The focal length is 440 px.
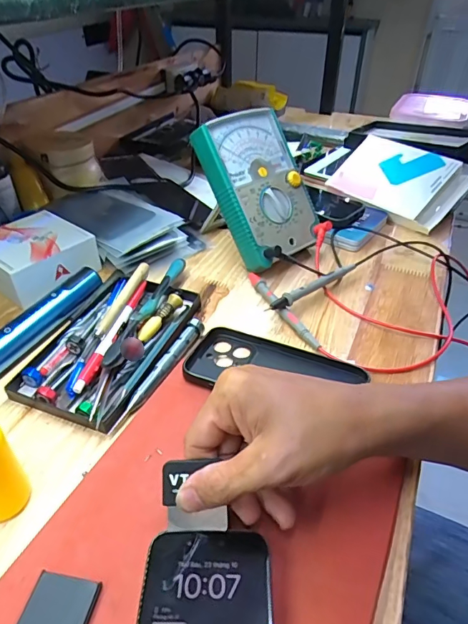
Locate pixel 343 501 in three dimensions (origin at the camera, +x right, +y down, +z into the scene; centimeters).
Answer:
(7.1, 12.2, 27.9)

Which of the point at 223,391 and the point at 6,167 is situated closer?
the point at 223,391

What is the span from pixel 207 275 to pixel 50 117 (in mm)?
377

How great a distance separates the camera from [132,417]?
13.36 inches

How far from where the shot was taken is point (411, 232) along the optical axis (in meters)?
0.58

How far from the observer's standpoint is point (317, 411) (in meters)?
0.24

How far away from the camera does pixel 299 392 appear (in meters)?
0.25

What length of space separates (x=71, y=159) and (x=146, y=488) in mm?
469

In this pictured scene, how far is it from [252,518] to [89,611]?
3.91 inches

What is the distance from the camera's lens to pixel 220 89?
1039 mm

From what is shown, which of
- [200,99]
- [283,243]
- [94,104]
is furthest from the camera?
[200,99]

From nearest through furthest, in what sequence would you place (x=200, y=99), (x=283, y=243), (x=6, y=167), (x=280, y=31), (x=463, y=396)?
(x=463, y=396) < (x=283, y=243) < (x=6, y=167) < (x=200, y=99) < (x=280, y=31)

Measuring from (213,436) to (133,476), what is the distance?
7.9cm

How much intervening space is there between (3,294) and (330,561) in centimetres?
40.8

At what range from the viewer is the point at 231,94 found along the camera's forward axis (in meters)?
1.03

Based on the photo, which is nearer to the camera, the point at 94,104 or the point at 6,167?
the point at 6,167

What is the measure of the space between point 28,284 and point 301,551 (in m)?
0.36

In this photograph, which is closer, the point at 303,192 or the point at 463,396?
the point at 463,396

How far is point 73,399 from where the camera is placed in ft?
1.16

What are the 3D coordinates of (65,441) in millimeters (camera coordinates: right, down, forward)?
(-128, 98, 330)

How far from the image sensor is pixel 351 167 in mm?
630

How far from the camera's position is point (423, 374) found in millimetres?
384

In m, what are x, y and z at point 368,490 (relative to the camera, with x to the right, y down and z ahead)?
(0.088, 0.118, 0.287)
